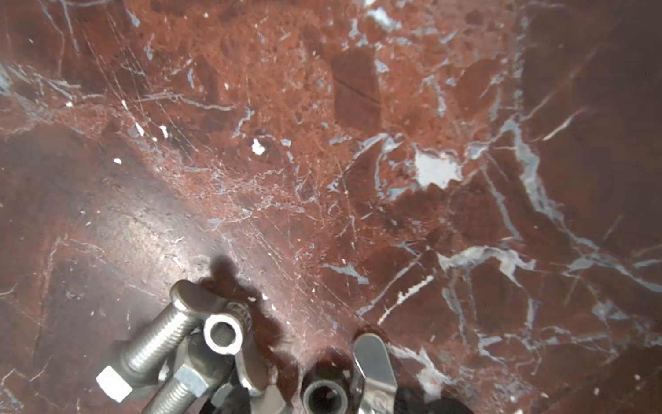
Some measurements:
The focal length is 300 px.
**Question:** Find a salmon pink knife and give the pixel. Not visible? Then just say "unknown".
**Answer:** unknown

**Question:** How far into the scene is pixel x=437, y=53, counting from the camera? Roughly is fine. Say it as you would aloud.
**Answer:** Five inches.

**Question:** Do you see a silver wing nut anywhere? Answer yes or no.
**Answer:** Yes.

